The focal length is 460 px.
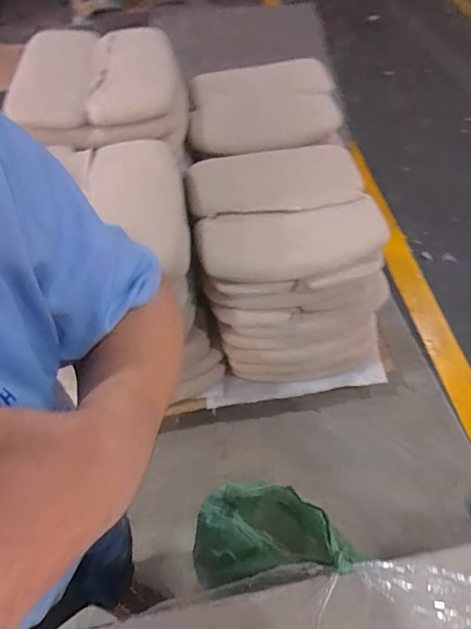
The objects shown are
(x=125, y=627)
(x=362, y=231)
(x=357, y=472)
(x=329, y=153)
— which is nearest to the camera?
(x=125, y=627)

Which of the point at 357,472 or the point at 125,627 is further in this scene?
the point at 357,472

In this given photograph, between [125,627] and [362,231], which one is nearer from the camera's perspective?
[125,627]

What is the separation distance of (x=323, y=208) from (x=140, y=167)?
1.486 ft

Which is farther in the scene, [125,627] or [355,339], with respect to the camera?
[355,339]

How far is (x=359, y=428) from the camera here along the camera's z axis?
1457 millimetres

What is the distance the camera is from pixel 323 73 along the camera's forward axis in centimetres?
151.6

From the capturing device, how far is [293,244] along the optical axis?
1098 mm

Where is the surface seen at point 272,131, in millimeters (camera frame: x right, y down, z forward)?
(119, -582, 1479)

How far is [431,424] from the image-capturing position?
4.742 feet

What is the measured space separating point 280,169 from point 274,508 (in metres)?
0.878

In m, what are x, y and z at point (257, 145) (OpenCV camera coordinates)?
(0.071, -0.538, 1.480)

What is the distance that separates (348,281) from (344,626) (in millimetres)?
764

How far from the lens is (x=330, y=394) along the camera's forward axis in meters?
1.514

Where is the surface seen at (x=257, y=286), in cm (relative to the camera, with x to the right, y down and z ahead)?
(5.2, -6.7, 111.0)

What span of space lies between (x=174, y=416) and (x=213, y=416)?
122 millimetres

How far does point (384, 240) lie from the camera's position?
3.576ft

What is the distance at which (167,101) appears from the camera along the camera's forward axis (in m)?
1.204

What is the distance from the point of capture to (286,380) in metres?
1.396

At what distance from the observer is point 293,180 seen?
1239 millimetres

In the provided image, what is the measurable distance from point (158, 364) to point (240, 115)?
134.4cm

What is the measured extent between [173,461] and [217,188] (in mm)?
815

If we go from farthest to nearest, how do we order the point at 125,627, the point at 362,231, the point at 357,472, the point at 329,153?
the point at 357,472 > the point at 329,153 > the point at 362,231 > the point at 125,627
